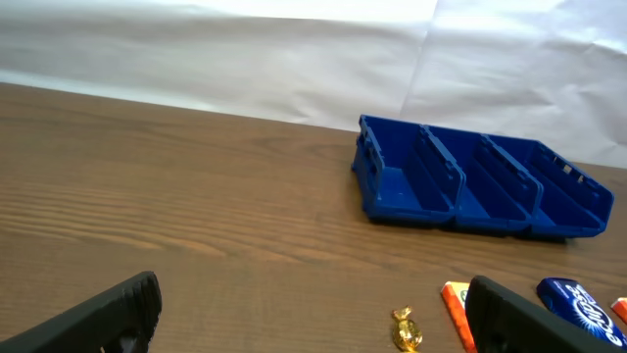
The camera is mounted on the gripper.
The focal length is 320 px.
the gold candy at (406, 329) depth: 10.4 in
the orange candy at (458, 300) distance from viewpoint: 11.7 in
distance from camera to point (449, 319): 11.5 in
the orange candy at (458, 300) to the gold candy at (406, 329) dist: 2.7 in
